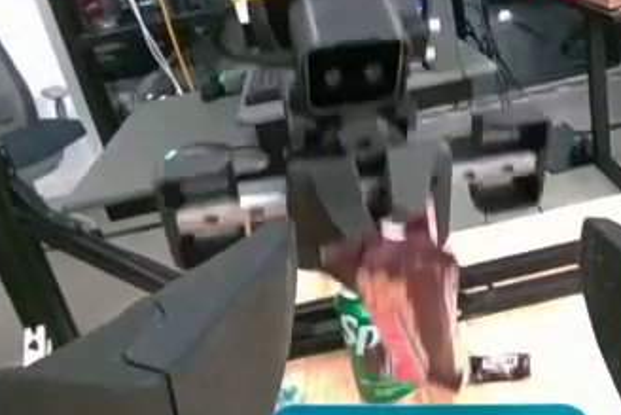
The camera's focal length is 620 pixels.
Operator: Give me the in-plane correction for aiming the gripper at the reddish-brown packet at (406, 313).
Robot: left: 0.6 cm; down: 6.7 cm
Operator: Along the gripper's forward direction, how far do the fingertips have left to the reddish-brown packet at (406, 313)?
Robot: 7.1 cm
